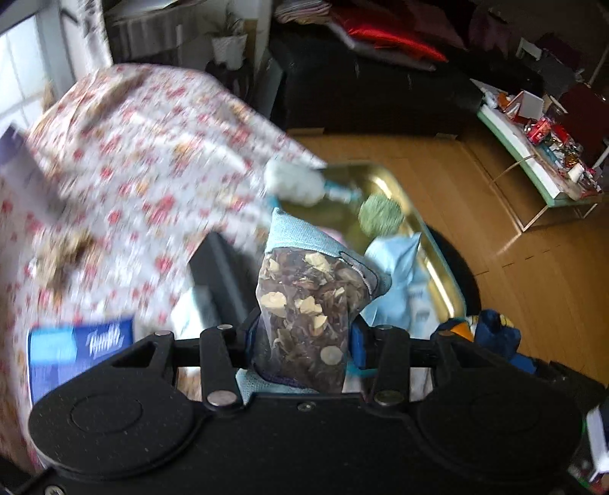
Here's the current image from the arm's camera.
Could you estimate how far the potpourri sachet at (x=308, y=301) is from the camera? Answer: 12.0 centimeters, roughly.
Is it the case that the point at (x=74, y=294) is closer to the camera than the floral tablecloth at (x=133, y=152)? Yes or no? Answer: Yes
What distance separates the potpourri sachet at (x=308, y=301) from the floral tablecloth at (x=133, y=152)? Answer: Straight line: 45.5 centimeters.
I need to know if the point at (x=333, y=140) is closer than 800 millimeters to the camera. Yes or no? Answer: No
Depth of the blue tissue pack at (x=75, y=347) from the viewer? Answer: Roughly 19.3 centimeters from the viewpoint.
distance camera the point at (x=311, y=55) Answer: 82.3 centimeters, roughly.
